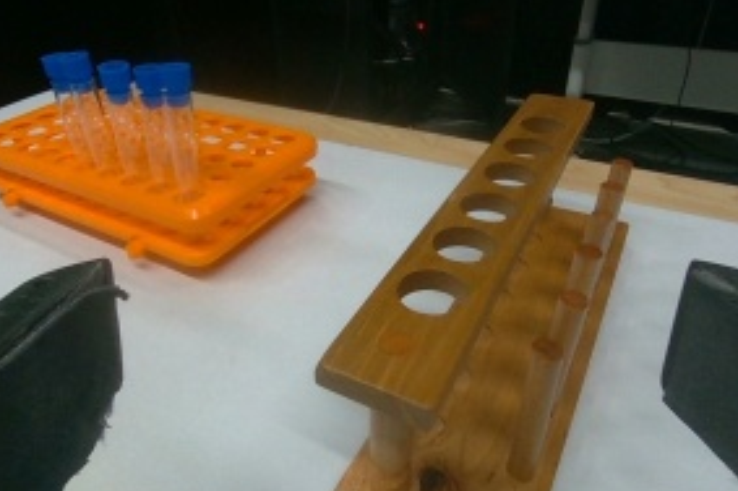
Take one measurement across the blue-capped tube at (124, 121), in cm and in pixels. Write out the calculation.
Physical span: about 7.1 cm
Edges: (111, 60), (137, 175)
Span in pixels = sqrt((137 - 111)^2 + (175 - 60)^2) = 118 px
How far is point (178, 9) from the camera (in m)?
1.638
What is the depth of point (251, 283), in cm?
33.2
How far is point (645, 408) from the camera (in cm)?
24.2
